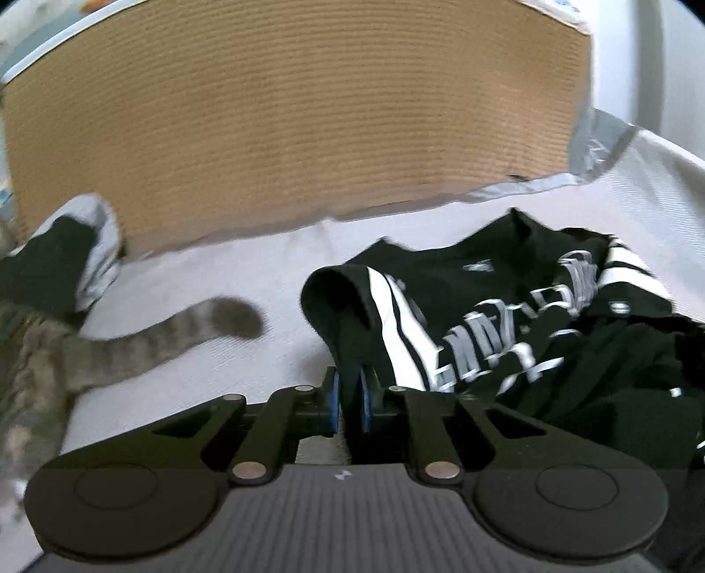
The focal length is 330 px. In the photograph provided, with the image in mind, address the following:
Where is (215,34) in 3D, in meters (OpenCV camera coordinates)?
(-0.186, -0.360, 0.305)

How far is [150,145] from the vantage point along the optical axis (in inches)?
14.31

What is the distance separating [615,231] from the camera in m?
0.397

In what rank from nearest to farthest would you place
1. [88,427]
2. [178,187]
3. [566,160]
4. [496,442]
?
[496,442]
[88,427]
[178,187]
[566,160]

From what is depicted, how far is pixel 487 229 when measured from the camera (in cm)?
39.4

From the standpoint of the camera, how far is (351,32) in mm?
351

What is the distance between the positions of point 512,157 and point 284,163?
1.296ft

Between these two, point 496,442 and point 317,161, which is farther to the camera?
point 317,161

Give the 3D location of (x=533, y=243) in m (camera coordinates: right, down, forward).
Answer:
(0.220, -0.071, 0.354)

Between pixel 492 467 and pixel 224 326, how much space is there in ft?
0.919

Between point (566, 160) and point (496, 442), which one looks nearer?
point (496, 442)

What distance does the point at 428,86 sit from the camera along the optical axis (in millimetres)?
424

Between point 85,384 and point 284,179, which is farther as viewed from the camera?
point 284,179

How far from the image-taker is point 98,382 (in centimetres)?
24.3

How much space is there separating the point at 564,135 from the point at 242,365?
68.9 centimetres

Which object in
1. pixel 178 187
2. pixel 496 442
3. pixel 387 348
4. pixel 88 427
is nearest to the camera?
pixel 496 442

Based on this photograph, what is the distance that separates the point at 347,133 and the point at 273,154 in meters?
0.112

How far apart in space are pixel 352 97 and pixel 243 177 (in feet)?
0.639

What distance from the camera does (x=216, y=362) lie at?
279 millimetres

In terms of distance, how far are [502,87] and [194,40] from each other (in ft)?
1.637

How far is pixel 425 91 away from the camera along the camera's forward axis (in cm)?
42.5

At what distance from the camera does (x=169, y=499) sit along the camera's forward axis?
0.164 feet

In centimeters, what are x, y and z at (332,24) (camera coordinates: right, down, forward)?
(-2.9, -38.7, 33.8)
